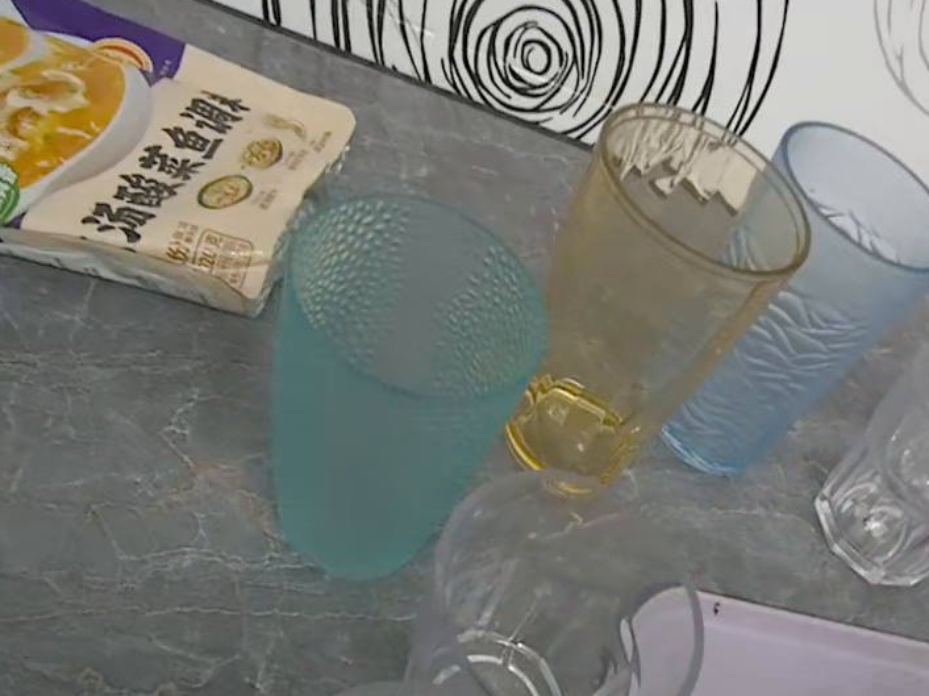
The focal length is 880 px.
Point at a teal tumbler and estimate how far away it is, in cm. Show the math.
Pixel: (380, 470)
Edge pixels: (373, 576), (431, 202)
Apparent span = sqrt((431 - 373)**2 + (576 - 202)**2) = 378 px
Physical span ~ 12.6 cm
Distance from the camera = focal length * physical span / apparent span = 880 * 12.6 / 378 = 29.3 cm
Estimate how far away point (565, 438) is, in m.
0.37
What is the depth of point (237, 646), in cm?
30.2
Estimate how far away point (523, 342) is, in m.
0.28
